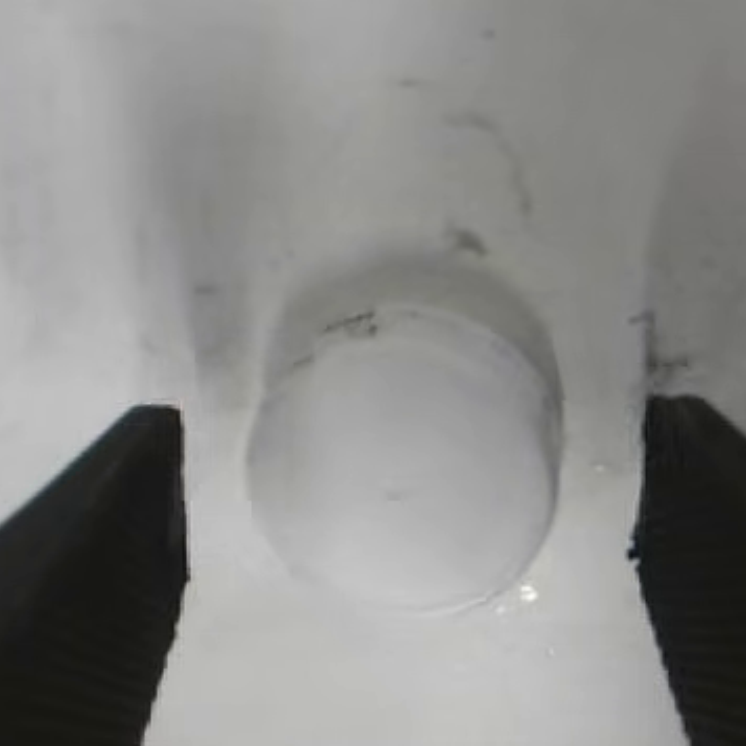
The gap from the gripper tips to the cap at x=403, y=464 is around 0.5 cm.
